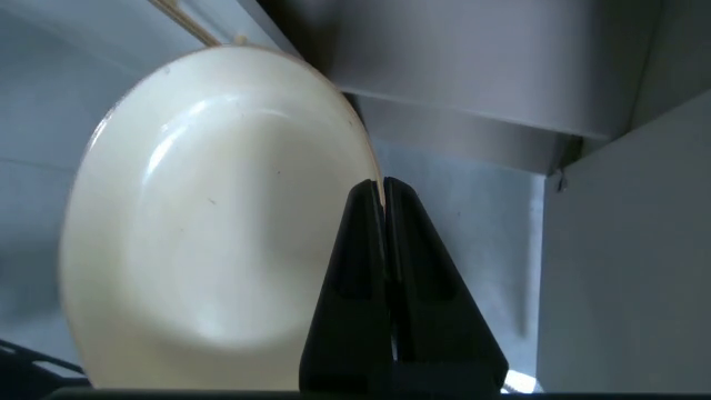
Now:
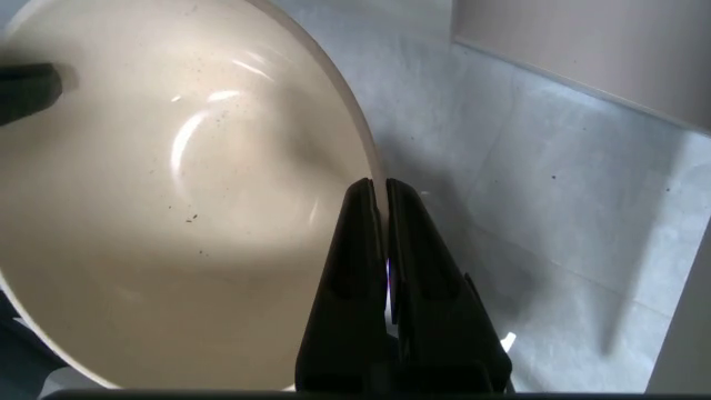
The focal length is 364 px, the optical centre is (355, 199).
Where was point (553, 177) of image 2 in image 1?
[460, 219]
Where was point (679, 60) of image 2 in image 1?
[501, 138]
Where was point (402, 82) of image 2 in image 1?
hidden
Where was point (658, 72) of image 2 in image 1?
[492, 146]
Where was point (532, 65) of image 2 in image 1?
[421, 151]
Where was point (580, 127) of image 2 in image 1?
[470, 183]
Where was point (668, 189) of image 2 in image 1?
[534, 215]
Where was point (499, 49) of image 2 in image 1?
[400, 145]
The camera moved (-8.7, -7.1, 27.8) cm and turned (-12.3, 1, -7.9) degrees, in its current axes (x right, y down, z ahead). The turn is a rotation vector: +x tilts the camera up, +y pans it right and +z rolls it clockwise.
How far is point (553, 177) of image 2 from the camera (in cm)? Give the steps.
In image 1: (460, 219)
Lens distortion: small
Corrected for the turn = (460, 219) rotated by (12.3, -1, 7.9) degrees = (456, 155)
Parallax in x = 456 - 553 = -97 px
Pixels from centre = 456 - 355 = 101 px
Depth = (focal length · move right - pixels from centre · move ahead) / parallax = (364 · (-8.7) - 101 · 27.8) / (-97) = (-3166.8 - 2807.8) / (-97) = -5974.6 / (-97) = 61.6 cm
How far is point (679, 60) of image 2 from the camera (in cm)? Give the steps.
In image 1: (501, 138)
Lens distortion: small
Corrected for the turn = (501, 138) rotated by (12.3, -1, 7.9) degrees = (514, 76)
Parallax in x = 514 - 679 = -165 px
Pixels from centre = 514 - 355 = 159 px
Depth = (focal length · move right - pixels from centre · move ahead) / parallax = (364 · (-8.7) - 159 · 27.8) / (-165) = (-3166.8 - 4420.2) / (-165) = -7587 / (-165) = 46.0 cm
